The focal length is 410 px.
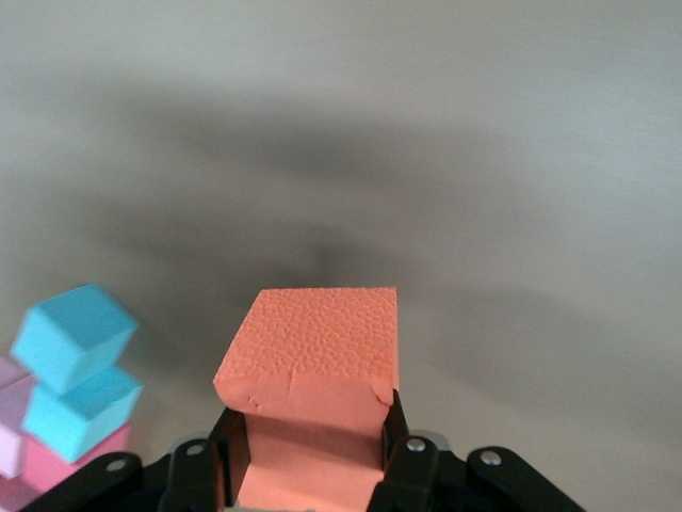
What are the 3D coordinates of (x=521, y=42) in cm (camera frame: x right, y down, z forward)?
(10.2, -12.3, 23.4)

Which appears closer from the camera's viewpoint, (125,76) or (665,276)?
(665,276)

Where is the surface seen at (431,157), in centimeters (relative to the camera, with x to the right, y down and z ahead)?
(5.6, -6.4, 26.5)

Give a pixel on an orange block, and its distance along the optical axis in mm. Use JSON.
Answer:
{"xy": [315, 344], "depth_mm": 136}

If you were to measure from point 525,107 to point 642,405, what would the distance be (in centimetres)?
20.5

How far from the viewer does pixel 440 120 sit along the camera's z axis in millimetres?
257

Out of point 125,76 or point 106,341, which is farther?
point 106,341

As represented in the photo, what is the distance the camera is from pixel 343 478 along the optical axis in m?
0.134

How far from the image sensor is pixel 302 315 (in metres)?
0.153

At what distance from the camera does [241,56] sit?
11.24 inches

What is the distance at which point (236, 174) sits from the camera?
31.0 centimetres

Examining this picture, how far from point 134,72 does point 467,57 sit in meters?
0.245

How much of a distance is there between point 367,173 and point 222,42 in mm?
138

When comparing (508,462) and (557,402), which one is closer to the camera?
(508,462)

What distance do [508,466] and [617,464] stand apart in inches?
9.70

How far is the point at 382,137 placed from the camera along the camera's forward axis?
0.271 m

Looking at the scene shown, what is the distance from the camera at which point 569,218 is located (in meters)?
0.249

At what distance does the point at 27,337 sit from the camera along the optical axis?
330 mm
